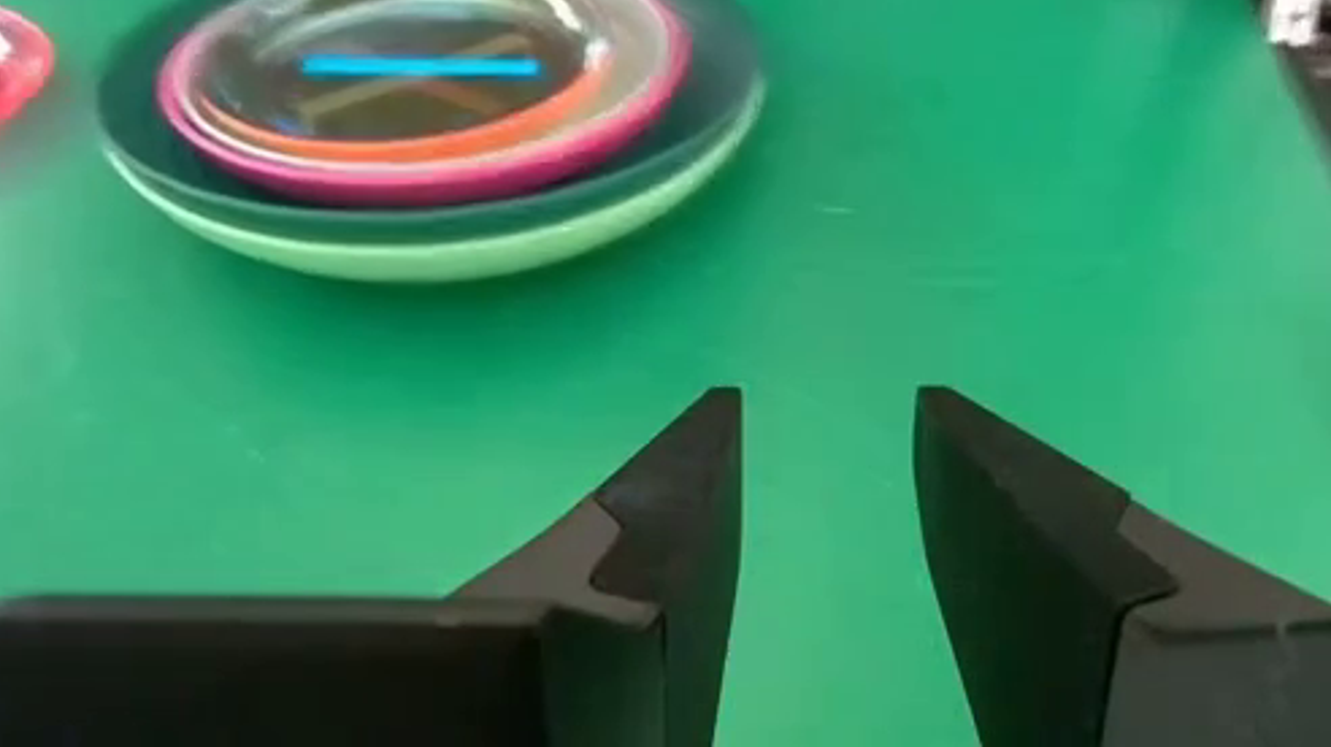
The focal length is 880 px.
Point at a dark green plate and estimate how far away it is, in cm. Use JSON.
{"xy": [712, 44], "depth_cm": 36.4}
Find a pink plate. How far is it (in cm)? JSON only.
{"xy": [642, 79], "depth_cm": 33.1}
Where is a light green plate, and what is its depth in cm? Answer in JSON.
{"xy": [455, 263], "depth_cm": 27.0}
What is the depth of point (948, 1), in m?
0.516
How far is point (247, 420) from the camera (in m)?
0.260
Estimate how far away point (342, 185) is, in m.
0.268
